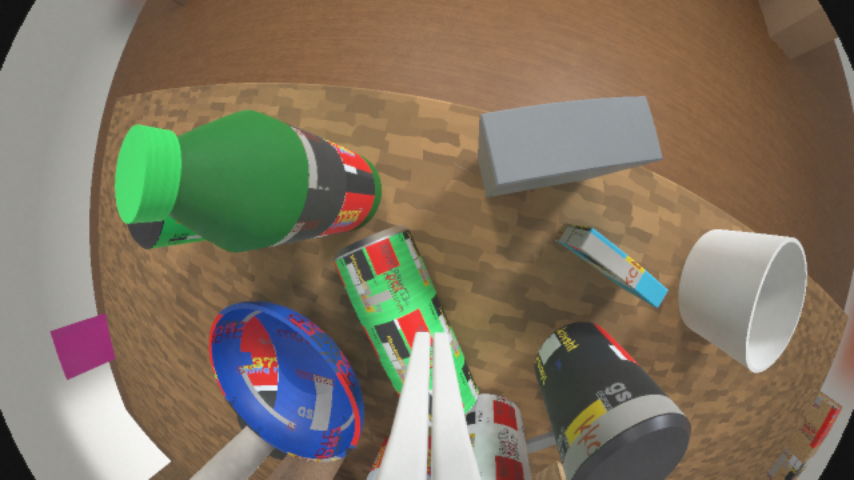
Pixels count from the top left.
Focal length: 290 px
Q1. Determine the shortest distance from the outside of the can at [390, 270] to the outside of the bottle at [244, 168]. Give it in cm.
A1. 1

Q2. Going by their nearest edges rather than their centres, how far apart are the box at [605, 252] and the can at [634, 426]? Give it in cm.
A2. 3

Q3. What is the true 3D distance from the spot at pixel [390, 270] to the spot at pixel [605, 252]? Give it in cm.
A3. 12

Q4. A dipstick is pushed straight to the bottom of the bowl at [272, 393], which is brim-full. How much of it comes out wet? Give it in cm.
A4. 5

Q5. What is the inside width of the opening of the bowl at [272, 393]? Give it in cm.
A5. 15

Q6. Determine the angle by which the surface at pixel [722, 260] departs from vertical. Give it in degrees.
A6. 1

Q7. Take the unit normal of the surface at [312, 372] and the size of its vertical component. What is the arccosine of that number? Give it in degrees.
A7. 0

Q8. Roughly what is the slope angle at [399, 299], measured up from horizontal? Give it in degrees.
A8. 27

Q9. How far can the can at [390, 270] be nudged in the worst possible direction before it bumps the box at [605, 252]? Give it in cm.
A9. 9

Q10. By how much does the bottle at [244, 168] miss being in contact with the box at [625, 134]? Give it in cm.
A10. 7

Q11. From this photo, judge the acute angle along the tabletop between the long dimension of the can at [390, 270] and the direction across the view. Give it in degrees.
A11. 67

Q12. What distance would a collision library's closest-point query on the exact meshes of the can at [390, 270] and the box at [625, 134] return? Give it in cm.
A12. 5

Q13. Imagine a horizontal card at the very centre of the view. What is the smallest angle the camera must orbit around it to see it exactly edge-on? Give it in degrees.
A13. 79

